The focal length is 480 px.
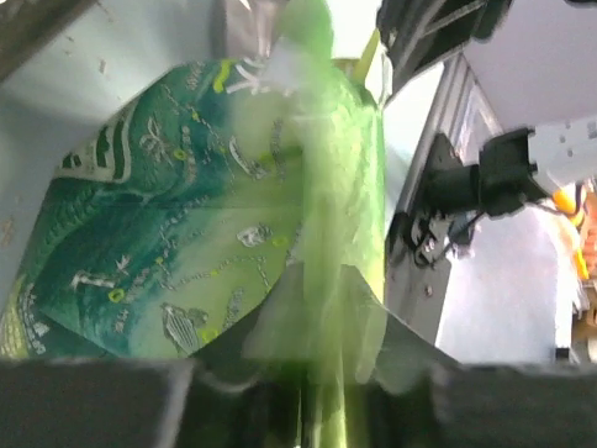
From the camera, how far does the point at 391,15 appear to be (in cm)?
19.9

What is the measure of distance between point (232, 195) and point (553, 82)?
30.39 inches

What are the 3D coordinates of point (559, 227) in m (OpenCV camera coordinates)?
(0.581, 0.009, 1.027)

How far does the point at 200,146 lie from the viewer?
199mm

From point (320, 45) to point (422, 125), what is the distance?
54.1cm

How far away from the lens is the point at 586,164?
477 millimetres

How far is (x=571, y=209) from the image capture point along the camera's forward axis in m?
0.739

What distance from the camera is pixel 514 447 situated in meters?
0.034

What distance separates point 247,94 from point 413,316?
1.373 feet

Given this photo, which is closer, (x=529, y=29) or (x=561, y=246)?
(x=529, y=29)

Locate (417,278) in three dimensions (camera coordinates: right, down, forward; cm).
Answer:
(14.4, 6.5, 57.0)

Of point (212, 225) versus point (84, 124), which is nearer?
point (212, 225)

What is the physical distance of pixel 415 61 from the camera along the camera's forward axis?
21.9 centimetres

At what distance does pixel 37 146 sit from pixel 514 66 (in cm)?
74.8

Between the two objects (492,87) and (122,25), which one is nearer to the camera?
(122,25)

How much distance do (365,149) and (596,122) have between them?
43.5cm

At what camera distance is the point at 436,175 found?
61.4 cm

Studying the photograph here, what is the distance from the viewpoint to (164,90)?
21.5 centimetres

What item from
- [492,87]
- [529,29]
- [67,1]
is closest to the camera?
[67,1]

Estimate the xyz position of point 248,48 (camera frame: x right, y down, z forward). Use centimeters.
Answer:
(-4.5, -15.9, 42.9)

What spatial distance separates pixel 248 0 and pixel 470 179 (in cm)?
33.3

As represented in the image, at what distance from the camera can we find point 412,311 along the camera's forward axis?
1.801 feet

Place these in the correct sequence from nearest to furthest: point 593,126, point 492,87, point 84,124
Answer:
point 84,124 → point 593,126 → point 492,87
